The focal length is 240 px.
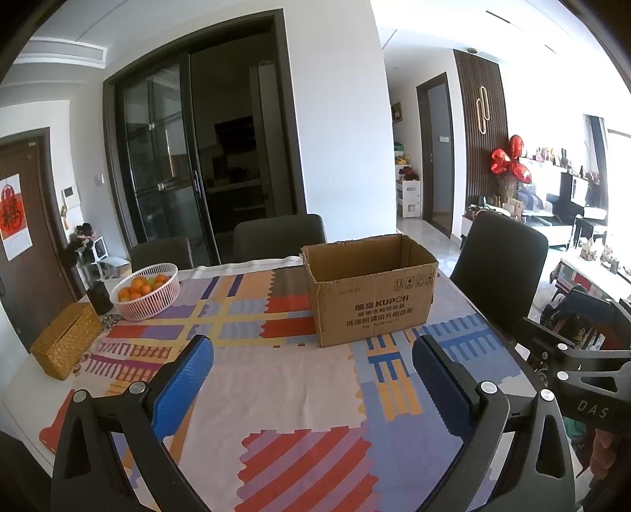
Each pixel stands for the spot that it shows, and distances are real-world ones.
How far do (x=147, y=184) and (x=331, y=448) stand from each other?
2.07 m

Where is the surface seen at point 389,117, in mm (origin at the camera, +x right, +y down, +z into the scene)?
(489, -956, 1266)

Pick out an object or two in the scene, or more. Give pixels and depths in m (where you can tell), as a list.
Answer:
- woven yellow box (66,340)
- patterned tablecloth (300,378): 0.387 m
- open brown cardboard box (371,292): 0.397 m
- table (279,381): 0.385 m

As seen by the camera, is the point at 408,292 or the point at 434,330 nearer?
the point at 408,292

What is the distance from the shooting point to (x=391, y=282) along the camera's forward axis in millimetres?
393

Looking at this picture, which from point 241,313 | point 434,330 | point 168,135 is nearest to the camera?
point 434,330

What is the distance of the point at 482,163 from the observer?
198.8 cm

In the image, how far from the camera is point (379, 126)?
4.255 feet

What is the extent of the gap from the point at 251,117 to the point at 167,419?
6.734ft

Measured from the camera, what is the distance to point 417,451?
0.771 ft

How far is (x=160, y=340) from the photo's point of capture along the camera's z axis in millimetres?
494

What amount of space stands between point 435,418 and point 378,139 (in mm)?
1501

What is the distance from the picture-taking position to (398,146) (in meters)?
3.68

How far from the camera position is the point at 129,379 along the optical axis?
0.37 m

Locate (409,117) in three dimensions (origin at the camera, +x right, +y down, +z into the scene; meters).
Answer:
(1.572, -2.435, 3.158)

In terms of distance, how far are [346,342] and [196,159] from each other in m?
1.63

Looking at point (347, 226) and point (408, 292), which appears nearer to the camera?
point (408, 292)

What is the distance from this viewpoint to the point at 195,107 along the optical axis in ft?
4.74
